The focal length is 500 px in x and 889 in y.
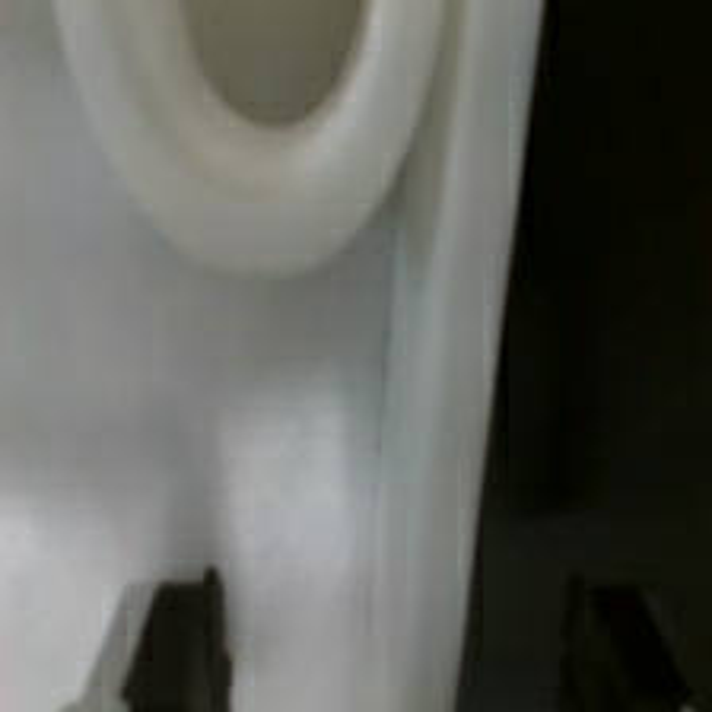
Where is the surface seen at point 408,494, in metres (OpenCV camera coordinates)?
(0.008, 0.014, 0.085)

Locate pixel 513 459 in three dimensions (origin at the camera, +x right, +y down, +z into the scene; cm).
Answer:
(2.8, 1.1, 9.3)

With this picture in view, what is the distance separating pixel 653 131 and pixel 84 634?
0.358 feet

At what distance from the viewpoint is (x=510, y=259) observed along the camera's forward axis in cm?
8.5

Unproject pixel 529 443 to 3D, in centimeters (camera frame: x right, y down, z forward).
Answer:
(3.1, 1.0, 9.3)

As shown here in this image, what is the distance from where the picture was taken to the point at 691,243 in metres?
0.088

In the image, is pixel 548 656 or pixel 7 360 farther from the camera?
pixel 548 656

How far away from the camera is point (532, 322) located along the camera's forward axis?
8.8cm

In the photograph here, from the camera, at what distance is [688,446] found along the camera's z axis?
0.317 ft

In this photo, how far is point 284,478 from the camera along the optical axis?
8.8 cm

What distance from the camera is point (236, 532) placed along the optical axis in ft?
0.292

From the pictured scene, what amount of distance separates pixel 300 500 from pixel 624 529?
63 mm

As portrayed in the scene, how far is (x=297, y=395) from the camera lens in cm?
8.5

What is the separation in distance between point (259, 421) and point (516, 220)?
47 mm

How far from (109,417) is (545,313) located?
74 millimetres

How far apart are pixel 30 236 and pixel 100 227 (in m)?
0.010

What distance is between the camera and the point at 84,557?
0.087 metres

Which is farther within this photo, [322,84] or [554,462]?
[554,462]

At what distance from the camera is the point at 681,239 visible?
87mm
